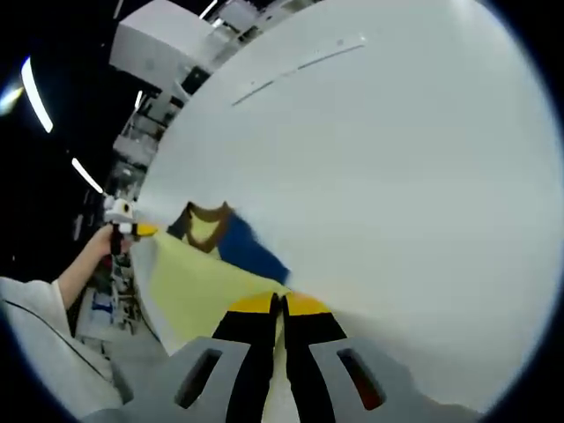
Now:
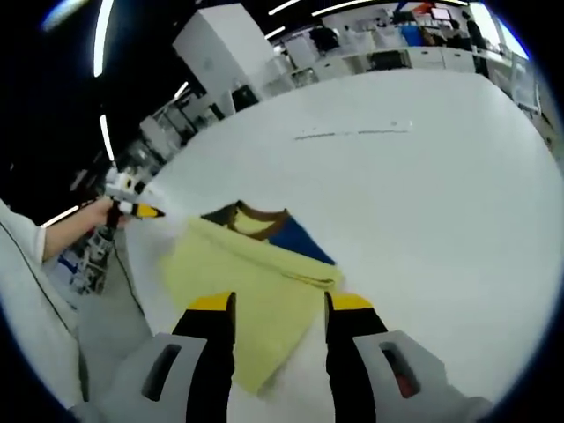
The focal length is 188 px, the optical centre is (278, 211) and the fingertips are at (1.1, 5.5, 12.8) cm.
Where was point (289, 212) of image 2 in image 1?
[229, 206]
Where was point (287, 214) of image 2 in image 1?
[228, 208]
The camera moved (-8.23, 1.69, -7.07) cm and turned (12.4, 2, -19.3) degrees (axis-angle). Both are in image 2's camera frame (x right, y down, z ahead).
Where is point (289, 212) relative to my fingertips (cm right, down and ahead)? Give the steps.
Same point in image 1: (229, 206)
Lens distortion: small
Without the rotation = (229, 206) rotated by (-12.4, -2, 19.3) degrees = (219, 229)
Disparity in x = 219 - 289 = -70 px
Pixels from centre = 219 - 278 = -59 px
Depth = (focal length * move right - pixels from centre * move ahead) / disparity = (188 * (-8.23) - (-59) * (-7.07)) / (-70) = (-1547.24 - 417.13) / (-70) = -1964.37 / (-70) = 28.1 cm
Right of the camera = (x - centre x) * depth / focal length = (289 - 278) * 28.1 / 188 = 1.6 cm
Down from the camera = (y - centre y) * depth / focal length = (212 - 211) * 28.1 / 188 = 0.1 cm
Offset = (right, down, depth) - fingertips = (1.6, 0.1, 28.1) - (1.1, 5.5, 12.8) = (0.5, -5.4, 15.3) cm
Between the fingers? no
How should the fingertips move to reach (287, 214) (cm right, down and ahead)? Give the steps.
Same point in image 1: (228, 208)
Lens distortion: small
Without the rotation = (228, 208) rotated by (-12.4, -2, 19.3) degrees = (217, 231)
Disparity in x = 217 - 287 = -70 px
Pixels from centre = 217 - 278 = -61 px
Depth = (focal length * move right - pixels from centre * move ahead) / disparity = (188 * (-8.23) - (-61) * (-7.07)) / (-70) = (-1547.24 - 431.27) / (-70) = -1978.51 / (-70) = 28.3 cm
Right of the camera = (x - centre x) * depth / focal length = (287 - 278) * 28.3 / 188 = 1.4 cm
Down from the camera = (y - centre y) * depth / focal length = (214 - 211) * 28.3 / 188 = 0.5 cm
Offset = (right, down, depth) - fingertips = (1.4, 0.5, 28.3) - (1.1, 5.5, 12.8) = (0.3, -5.0, 15.5) cm
Between the fingers? no
